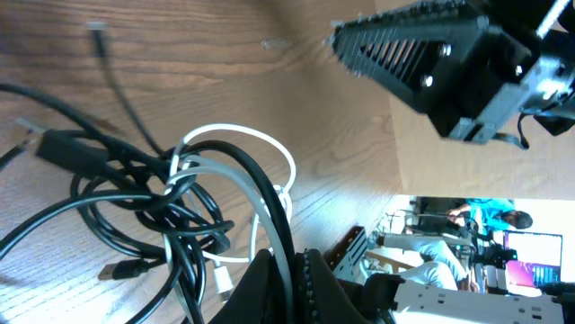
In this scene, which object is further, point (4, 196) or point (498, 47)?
point (4, 196)

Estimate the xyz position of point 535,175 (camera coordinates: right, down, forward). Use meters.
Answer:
(0.704, 0.036, 0.828)

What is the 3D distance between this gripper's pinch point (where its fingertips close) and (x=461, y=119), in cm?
14.8

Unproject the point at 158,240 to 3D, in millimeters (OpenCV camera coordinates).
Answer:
(-147, 88, 326)

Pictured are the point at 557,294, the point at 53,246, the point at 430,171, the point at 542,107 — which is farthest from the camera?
the point at 430,171

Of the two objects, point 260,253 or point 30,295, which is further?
point 30,295

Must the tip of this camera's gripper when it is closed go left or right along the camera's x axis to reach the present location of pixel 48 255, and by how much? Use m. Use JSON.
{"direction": "left", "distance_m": 0.207}

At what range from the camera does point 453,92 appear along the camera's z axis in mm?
190

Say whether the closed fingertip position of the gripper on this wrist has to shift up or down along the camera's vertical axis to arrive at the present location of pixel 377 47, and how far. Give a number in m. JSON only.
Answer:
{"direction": "up", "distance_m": 0.106}

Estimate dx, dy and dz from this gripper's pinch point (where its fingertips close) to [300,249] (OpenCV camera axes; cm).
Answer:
(2.1, 12.5, 43.8)

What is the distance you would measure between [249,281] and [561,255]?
3.341m

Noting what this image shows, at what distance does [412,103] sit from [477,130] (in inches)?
1.69

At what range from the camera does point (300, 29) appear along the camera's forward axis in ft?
1.806

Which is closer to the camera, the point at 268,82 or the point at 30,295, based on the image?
the point at 30,295

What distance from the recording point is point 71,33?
266 millimetres

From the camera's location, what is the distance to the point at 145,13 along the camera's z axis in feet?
1.049

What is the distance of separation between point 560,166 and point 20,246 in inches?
43.90

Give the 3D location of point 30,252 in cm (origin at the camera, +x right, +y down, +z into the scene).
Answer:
(-21.5, 7.5, 24.0)

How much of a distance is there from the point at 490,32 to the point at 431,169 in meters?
0.865

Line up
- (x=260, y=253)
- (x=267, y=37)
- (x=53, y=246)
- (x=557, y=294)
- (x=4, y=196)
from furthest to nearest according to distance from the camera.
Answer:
(x=267, y=37), (x=557, y=294), (x=53, y=246), (x=4, y=196), (x=260, y=253)

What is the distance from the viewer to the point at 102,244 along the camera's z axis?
28.2 cm

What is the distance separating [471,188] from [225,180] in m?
0.841

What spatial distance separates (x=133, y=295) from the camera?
303 millimetres

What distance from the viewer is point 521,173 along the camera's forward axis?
84.1 cm

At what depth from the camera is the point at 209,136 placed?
383 mm

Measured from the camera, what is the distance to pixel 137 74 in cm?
31.1

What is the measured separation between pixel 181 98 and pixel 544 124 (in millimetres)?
355
